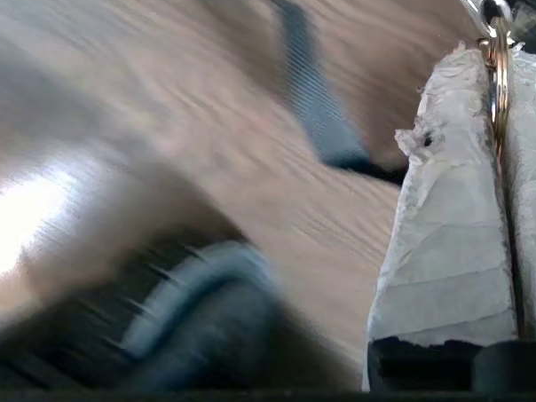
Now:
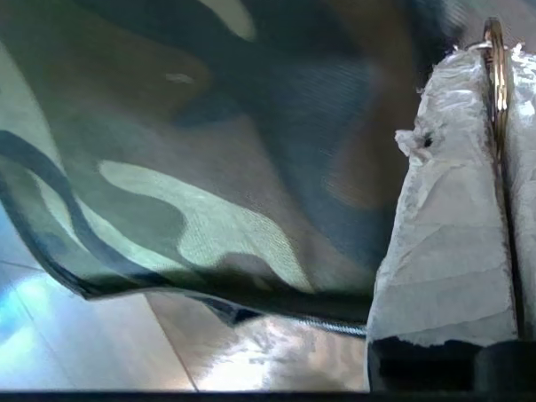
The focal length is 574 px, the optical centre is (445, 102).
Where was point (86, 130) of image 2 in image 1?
out of view
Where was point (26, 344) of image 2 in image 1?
out of view
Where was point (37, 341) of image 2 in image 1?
out of view
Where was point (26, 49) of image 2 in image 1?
out of view
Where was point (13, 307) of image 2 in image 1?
out of view
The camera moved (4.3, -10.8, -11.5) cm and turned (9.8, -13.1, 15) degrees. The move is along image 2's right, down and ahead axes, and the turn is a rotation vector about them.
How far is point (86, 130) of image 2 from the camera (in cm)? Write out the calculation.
Match in image 1: out of view, so can't triangulate
Depth ≈ 25.0 cm
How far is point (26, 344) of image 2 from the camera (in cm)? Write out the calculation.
Match in image 1: out of view, so can't triangulate
Depth ≈ 115.5 cm
